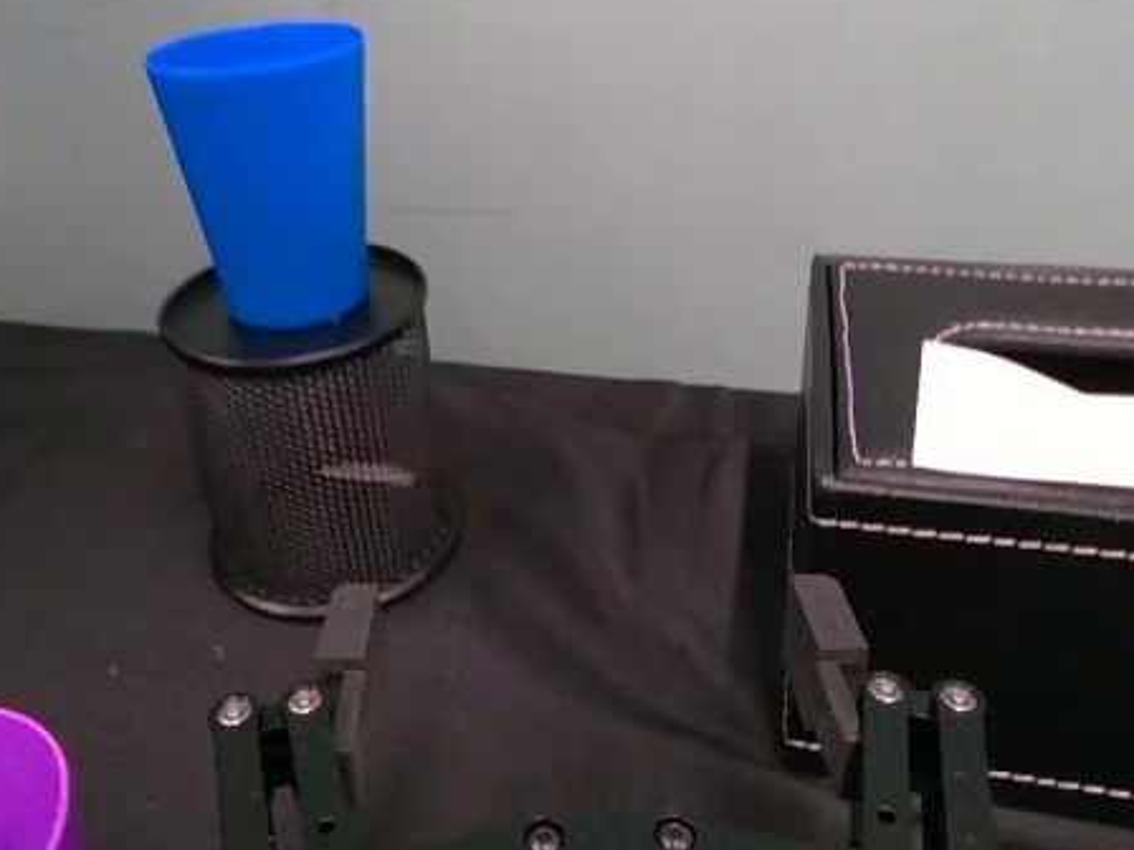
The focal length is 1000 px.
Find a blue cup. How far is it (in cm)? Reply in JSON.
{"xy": [261, 102], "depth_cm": 26.2}
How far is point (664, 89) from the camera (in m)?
0.690
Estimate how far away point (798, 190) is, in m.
0.700
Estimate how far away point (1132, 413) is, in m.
0.235
